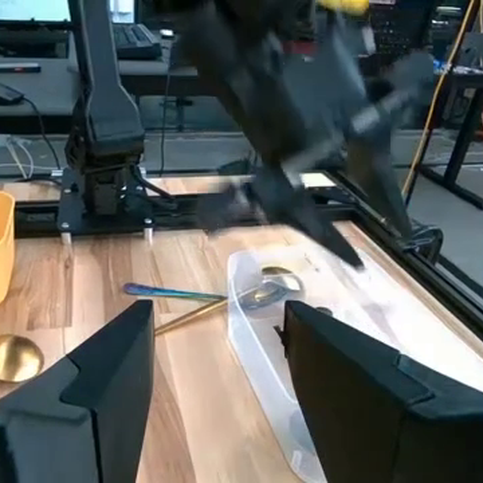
Query: How far must the end effector travel sideways and vertically to aim directly at the gold spoon seen at (10, 353)?
a: right by 164 mm; down by 171 mm
b: right by 164 mm; up by 171 mm
c: left by 164 mm; down by 171 mm
d: left by 164 mm; up by 171 mm
Result: c
Query: Distance the end effector must still advance to come level with the gold spoon seen at (10, 353)?
a: 529 mm
b: 809 mm
c: 226 mm
d: 345 mm
Result: c
